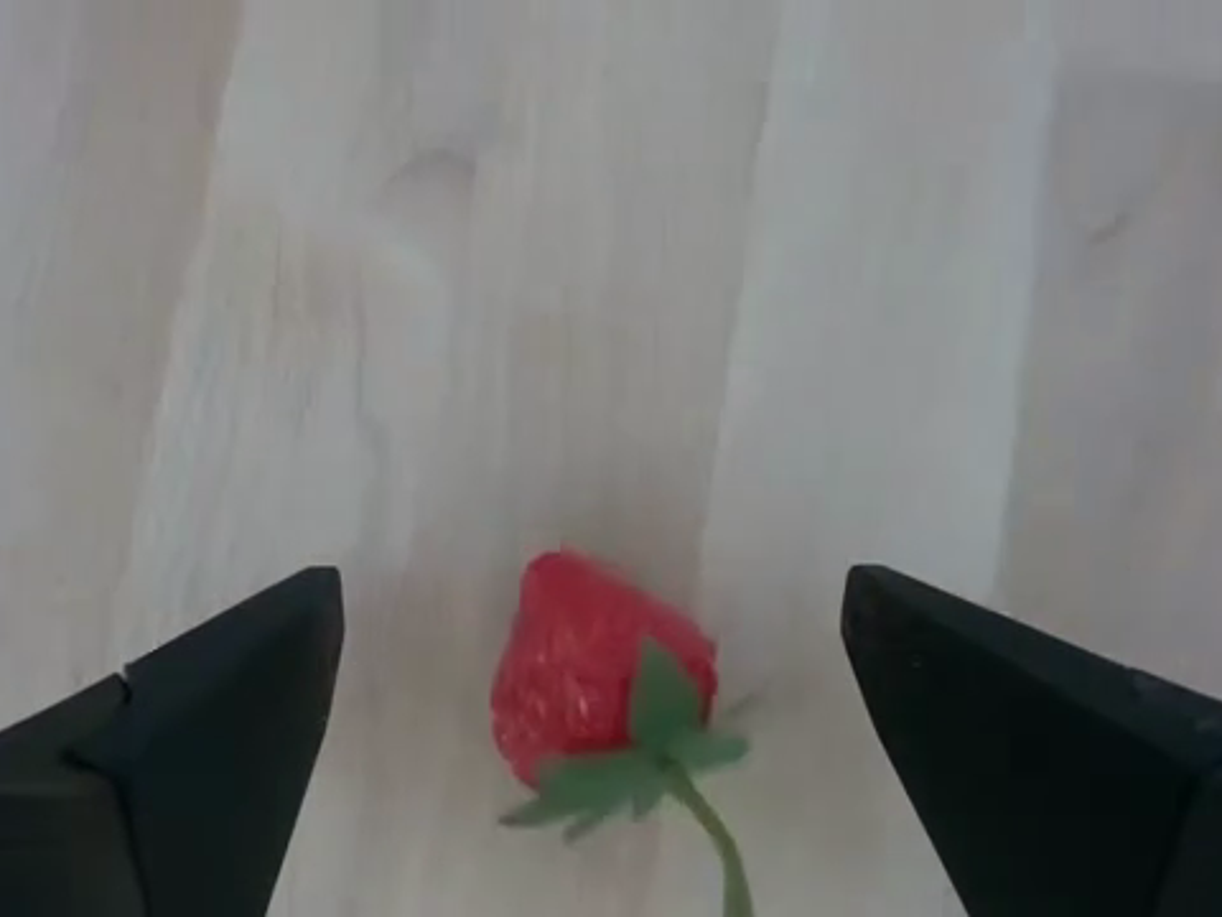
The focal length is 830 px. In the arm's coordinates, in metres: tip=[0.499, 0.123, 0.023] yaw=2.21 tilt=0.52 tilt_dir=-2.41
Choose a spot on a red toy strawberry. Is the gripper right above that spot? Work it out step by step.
Red toy strawberry: pixel (607, 673)
Where the gripper would land: (599, 609)
Gap right in the image ≈ 0.001 m
Gap up in the image ≈ -0.009 m
Image right, in the arm's axes = (cos(yaw), sin(yaw)) = (cos(2.21), sin(2.21)) = (-0.597, 0.803)
Image up, in the arm's axes = (-sin(yaw), cos(yaw)) = (-0.803, -0.597)
Move = gap right · image right + gap up · image up = 0.001 · (-0.597, 0.803) + (-0.009) · (-0.803, -0.597) = (0.007, 0.006) m
Goal = tip + move = (0.499, 0.123) + (0.007, 0.006) = (0.506, 0.129) m
Length of the move = √(0.007² + 0.006²) = 0.009 m
Lined up (within 0.02 m)? 0.009 < 0.02, so yes
